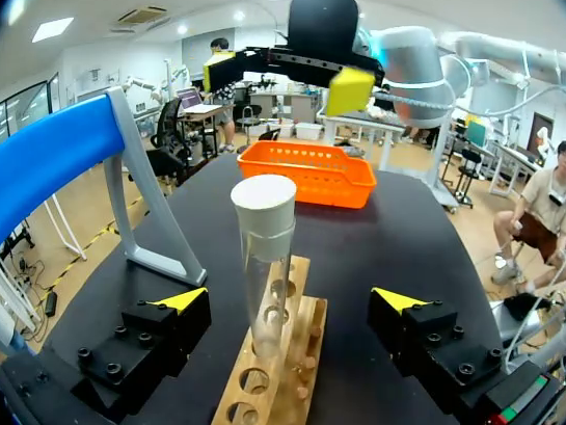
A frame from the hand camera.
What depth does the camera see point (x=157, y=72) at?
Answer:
approx. 4.02 m
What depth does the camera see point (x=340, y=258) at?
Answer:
approx. 0.34 m
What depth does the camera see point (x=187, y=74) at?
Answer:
approx. 2.54 m
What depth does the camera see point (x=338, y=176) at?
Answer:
approx. 0.41 m
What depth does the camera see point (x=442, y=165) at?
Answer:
approx. 3.00 m
